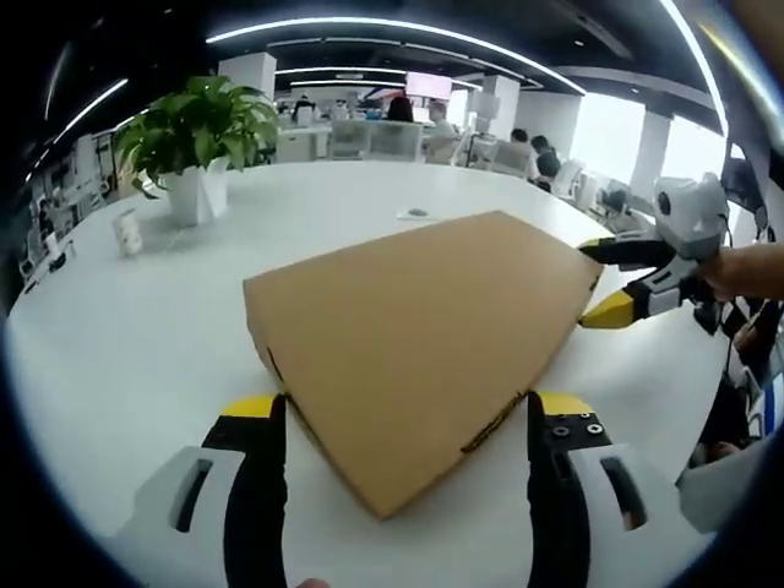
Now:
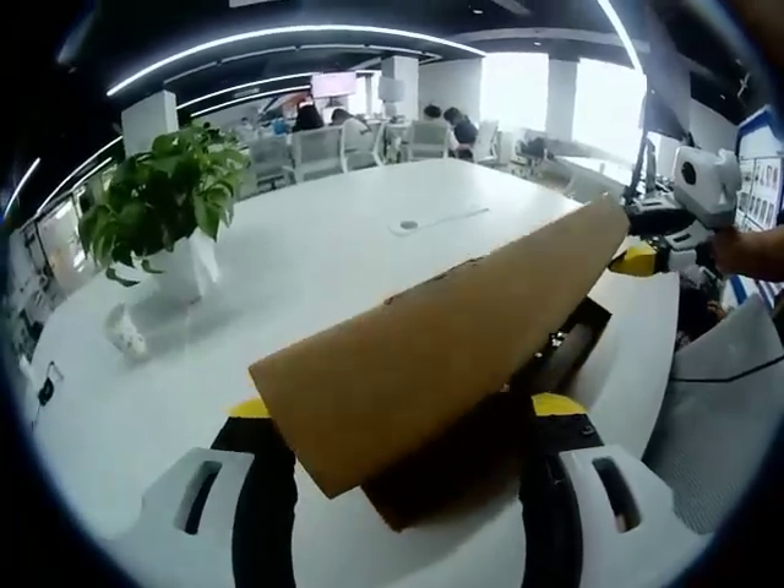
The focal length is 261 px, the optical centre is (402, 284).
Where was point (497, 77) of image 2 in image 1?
[593, 119]
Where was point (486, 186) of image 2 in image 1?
[535, 205]
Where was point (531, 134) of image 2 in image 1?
[614, 185]
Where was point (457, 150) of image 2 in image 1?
[537, 180]
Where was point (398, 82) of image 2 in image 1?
[495, 100]
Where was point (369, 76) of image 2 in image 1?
[471, 90]
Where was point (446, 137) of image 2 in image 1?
[528, 164]
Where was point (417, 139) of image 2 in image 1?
[498, 158]
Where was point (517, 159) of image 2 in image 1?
[596, 208]
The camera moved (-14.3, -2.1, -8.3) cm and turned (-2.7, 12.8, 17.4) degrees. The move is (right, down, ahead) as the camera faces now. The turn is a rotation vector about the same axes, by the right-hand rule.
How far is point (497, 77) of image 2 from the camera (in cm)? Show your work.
Match in image 1: (593, 119)
Lens distortion: too large to triangulate
Depth ≈ 383.4 cm
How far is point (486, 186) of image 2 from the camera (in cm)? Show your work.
Match in image 1: (535, 205)
Lens distortion: too large to triangulate
Depth ≈ 83.6 cm
